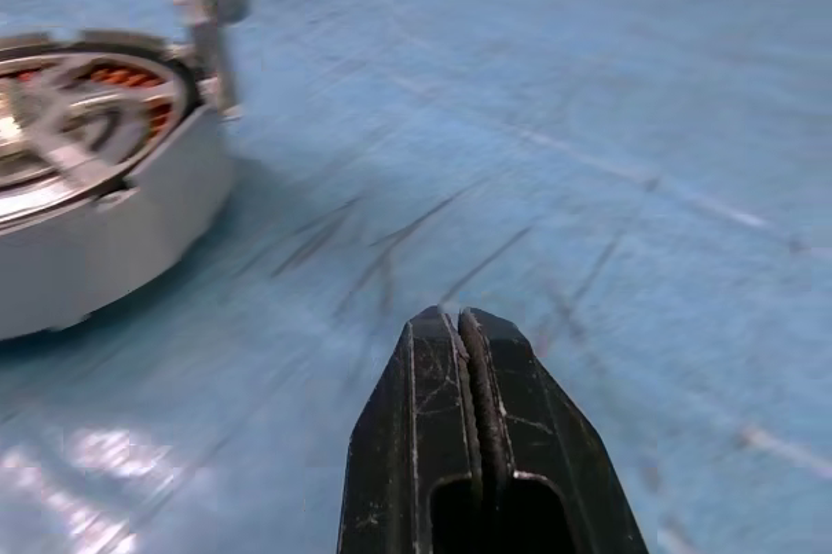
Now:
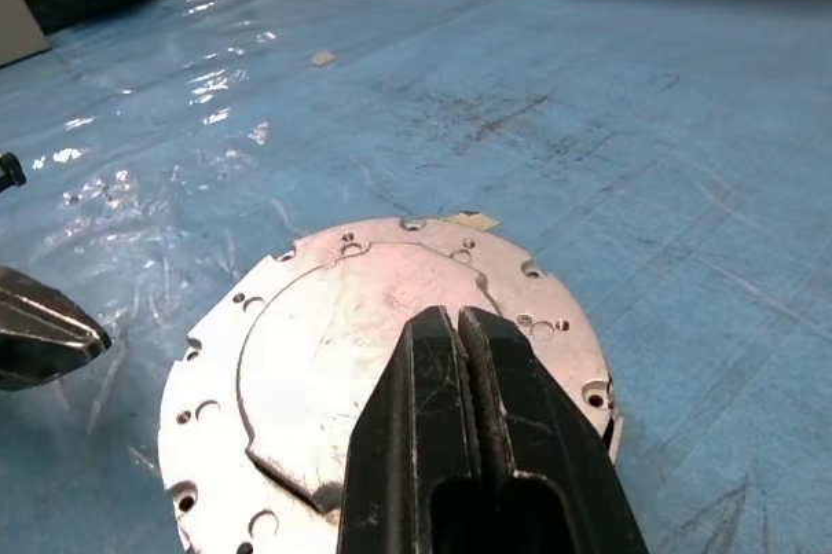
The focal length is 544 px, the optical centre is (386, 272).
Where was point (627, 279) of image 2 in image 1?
[315, 85]
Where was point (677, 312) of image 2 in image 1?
[347, 102]
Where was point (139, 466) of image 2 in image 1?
out of view
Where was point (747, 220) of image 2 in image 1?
[423, 43]
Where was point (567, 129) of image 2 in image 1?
out of view
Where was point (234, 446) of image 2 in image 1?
out of view
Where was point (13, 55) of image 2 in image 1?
out of view
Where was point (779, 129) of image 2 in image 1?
out of view
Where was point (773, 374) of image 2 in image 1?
[407, 134]
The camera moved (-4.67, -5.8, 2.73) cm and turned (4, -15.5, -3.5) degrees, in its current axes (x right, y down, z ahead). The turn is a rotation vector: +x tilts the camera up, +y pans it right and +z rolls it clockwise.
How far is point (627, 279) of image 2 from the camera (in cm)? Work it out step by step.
Match in image 1: (315, 85)
Lens distortion: small
Corrected for the turn = (315, 85) rotated by (-4, 15.5, 3.5) degrees = (473, 127)
Parallax in x = 473 - 627 = -154 px
Pixels from centre = 473 - 386 = 87 px
Depth = (focal length · move right - pixels from centre · move ahead) / parallax = (544 · (-4.67) - 87 · 2.73) / (-154) = (-2540.48 - 237.51) / (-154) = -2777.99 / (-154) = 18.0 cm
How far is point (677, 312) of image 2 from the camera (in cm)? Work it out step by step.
Match in image 1: (347, 102)
Lens distortion: small
Corrected for the turn = (347, 102) rotated by (-4, 15.5, 3.5) degrees = (504, 143)
Parallax in x = 504 - 677 = -173 px
Pixels from centre = 504 - 386 = 118 px
Depth = (focal length · move right - pixels from centre · move ahead) / parallax = (544 · (-4.67) - 118 · 2.73) / (-173) = (-2540.48 - 322.14) / (-173) = -2862.62 / (-173) = 16.5 cm
